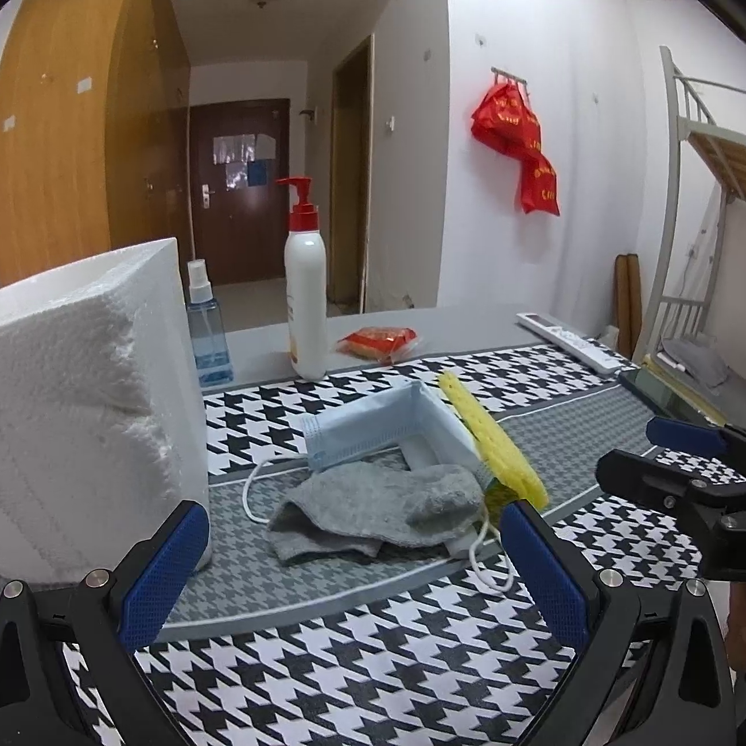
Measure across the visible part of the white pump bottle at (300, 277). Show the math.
True size ≈ 3.7 cm
Edges: (286, 279), (326, 276)
Size in pixels = √((326 - 286)² + (279 - 276)²) = 40 px
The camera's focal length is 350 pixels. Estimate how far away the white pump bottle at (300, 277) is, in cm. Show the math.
Distance = focal length · true size / size in pixels = 350 · 3.7 / 40 = 32.4 cm
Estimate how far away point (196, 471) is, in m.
0.197
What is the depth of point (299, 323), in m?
0.324
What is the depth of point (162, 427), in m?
0.133
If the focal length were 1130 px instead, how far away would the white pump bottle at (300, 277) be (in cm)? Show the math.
Distance = focal length · true size / size in pixels = 1130 · 3.7 / 40 = 104.5 cm
